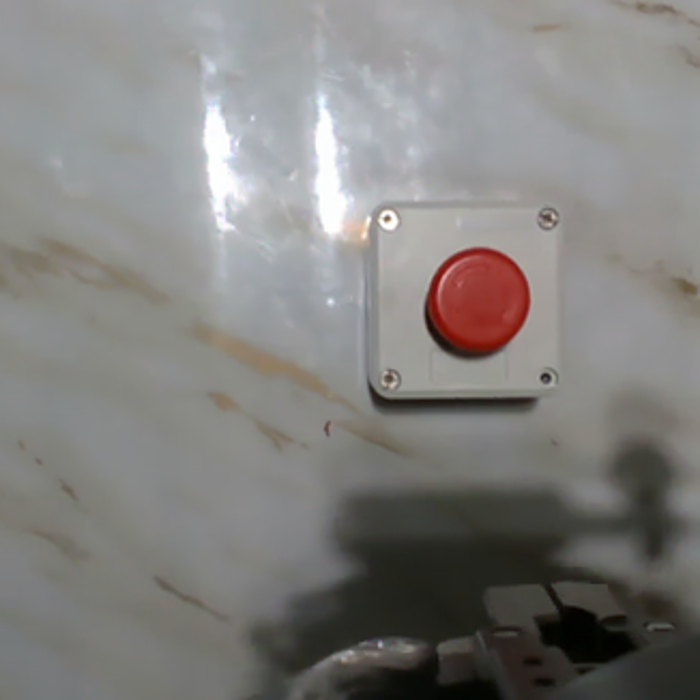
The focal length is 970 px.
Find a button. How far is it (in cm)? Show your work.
Pixel: (479, 288)
Opposite edges: (441, 338), (514, 265)
Size in the image = sqrt((514 - 441)^2 + (338 - 265)^2) = 103 px
Real size: about 3.5 cm
Depth = focal length * real size / size in the image = 970 * 3.5 / 103 = 33.0 cm
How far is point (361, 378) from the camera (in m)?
0.42
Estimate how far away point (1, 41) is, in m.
0.41
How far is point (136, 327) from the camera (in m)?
0.42
